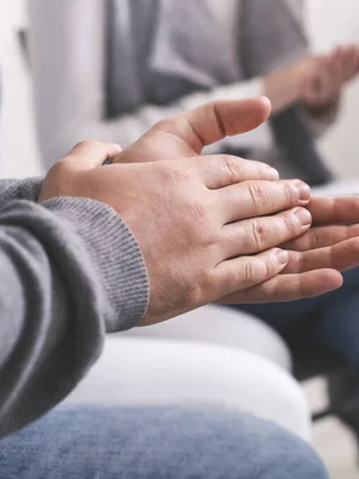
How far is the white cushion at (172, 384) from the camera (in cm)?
180.2
